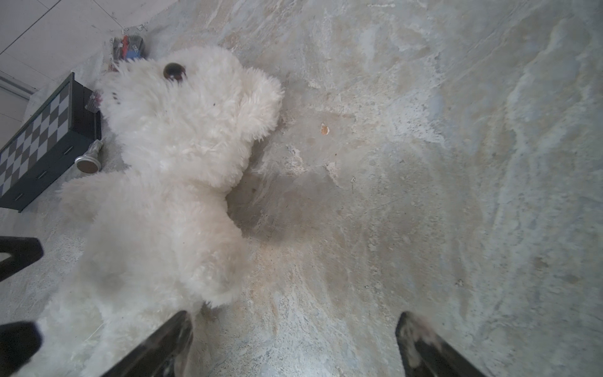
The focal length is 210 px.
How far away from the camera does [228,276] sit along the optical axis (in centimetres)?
12.7

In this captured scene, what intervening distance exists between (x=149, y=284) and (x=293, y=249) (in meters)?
0.108

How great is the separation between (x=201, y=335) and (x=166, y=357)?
0.470 ft

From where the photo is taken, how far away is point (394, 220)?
0.157 meters

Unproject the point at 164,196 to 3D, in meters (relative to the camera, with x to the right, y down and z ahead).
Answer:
(-0.091, -0.005, 0.153)

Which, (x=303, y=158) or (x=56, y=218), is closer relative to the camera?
(x=303, y=158)

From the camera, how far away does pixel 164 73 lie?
154 millimetres

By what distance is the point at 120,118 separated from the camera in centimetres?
15.0

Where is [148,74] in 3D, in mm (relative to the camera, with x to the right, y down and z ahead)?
(-100, -85, 150)

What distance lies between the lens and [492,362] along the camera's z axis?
121 mm

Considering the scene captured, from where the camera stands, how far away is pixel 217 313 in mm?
198

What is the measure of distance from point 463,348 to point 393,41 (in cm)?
22.6

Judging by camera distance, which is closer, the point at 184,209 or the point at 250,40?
the point at 184,209

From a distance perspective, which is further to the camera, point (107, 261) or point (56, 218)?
point (56, 218)

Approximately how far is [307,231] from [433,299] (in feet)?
0.317

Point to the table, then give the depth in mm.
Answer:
[310, 209], 185 mm

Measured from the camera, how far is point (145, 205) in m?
0.152

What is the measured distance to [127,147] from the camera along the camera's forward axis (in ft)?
0.520
